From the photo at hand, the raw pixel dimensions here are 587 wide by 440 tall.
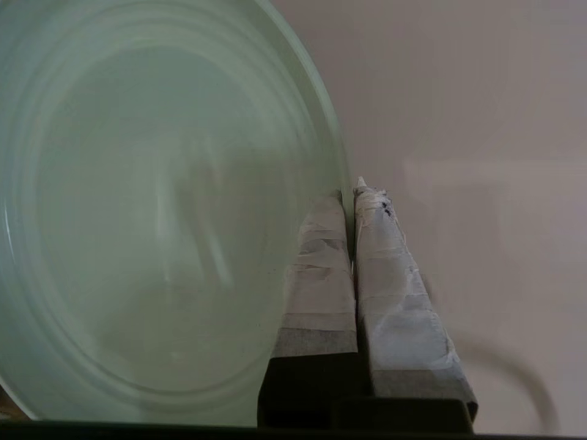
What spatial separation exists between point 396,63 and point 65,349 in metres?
0.203

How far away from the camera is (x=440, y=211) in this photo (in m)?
0.155

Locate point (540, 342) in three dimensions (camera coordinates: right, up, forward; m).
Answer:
(0.093, -0.046, 0.141)

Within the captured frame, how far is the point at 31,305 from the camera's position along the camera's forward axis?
198 millimetres

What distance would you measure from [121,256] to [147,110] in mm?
69

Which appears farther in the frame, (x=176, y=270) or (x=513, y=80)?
(x=176, y=270)

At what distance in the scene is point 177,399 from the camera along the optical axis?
185 mm

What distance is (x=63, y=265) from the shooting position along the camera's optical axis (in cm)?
19.7

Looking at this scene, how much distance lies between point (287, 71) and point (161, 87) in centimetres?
6.0

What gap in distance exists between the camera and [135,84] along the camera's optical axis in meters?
0.176

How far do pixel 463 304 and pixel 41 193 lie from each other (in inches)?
7.82

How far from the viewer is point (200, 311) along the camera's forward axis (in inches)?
7.27

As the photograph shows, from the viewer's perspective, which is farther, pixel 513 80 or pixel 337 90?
pixel 337 90

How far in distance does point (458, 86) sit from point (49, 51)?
6.83 inches

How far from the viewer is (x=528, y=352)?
0.143 m

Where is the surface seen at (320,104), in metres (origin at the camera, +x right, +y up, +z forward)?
(0.010, 0.041, 0.138)

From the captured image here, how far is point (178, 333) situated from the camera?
188mm

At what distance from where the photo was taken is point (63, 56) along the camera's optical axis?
0.579 feet

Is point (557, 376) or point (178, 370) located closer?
point (557, 376)

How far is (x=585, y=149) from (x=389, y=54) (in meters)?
0.083

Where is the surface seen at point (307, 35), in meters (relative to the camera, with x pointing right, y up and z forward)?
(0.006, 0.083, 0.176)
